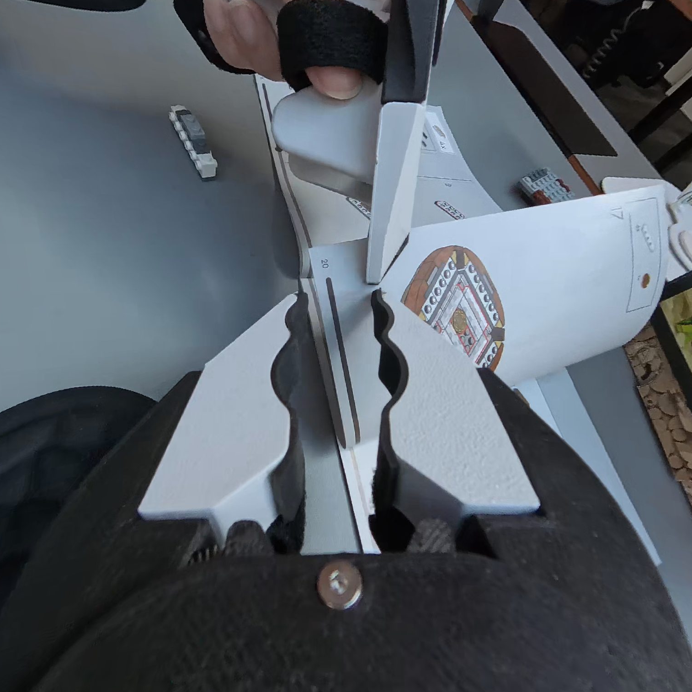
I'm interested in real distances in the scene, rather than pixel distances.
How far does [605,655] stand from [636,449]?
26.2 centimetres

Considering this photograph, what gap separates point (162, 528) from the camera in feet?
0.205

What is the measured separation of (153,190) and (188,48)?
143 millimetres

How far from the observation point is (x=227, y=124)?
24.0 cm

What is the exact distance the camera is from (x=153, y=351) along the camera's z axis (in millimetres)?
168

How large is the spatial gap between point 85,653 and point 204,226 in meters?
0.195

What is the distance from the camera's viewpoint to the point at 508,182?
13.01 inches

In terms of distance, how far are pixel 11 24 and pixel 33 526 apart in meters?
0.288

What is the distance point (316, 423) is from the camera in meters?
0.182

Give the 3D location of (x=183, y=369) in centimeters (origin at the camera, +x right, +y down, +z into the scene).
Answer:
(-7.5, 1.0, 17.0)

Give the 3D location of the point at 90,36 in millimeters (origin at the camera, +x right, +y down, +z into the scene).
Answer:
(-167, -203, 230)

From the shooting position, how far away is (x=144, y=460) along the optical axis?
7.3 cm

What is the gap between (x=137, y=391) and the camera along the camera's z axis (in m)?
0.160

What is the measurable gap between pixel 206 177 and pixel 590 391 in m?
0.288

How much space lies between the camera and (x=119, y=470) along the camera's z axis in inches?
2.80

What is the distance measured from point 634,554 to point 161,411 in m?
0.091

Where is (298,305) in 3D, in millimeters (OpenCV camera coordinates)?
(-16, -14, 123)

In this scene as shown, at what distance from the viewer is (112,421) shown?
136mm
